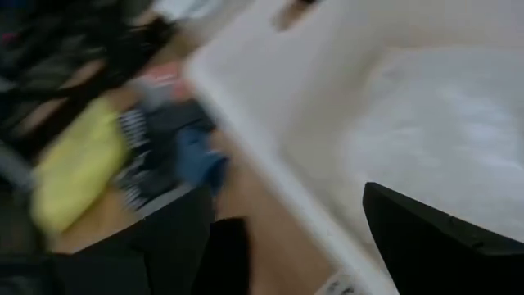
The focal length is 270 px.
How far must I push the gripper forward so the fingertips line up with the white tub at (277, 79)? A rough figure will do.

23 centimetres

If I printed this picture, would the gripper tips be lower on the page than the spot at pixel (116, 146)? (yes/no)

Yes

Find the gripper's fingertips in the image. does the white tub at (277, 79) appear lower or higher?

Higher

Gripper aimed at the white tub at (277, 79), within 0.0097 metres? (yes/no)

No

